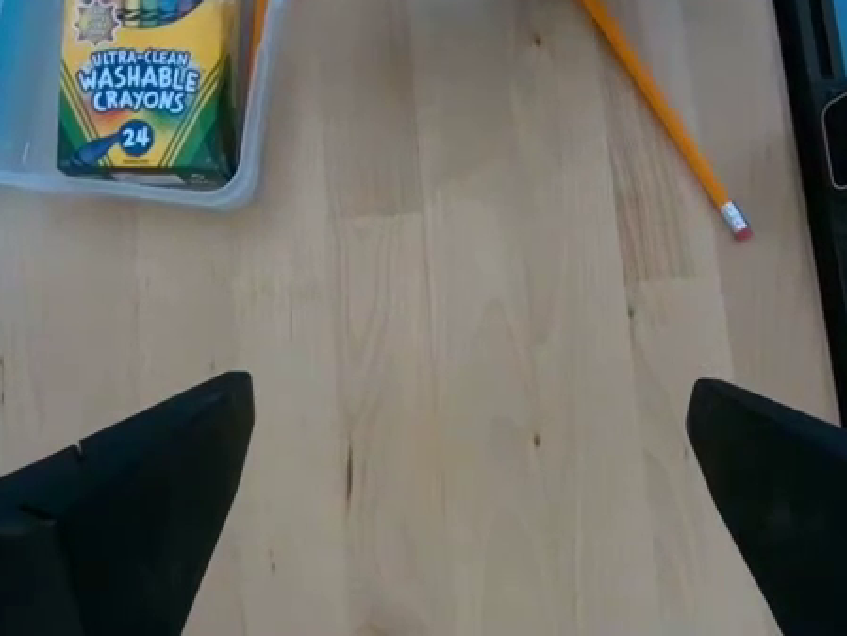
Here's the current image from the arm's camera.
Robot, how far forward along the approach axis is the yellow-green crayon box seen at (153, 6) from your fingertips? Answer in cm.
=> 20.0
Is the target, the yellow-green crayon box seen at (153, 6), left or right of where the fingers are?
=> left
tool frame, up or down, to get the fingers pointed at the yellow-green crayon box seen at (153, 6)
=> up
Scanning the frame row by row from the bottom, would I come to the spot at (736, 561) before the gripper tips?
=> yes
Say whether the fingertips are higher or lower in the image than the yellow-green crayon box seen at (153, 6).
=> lower
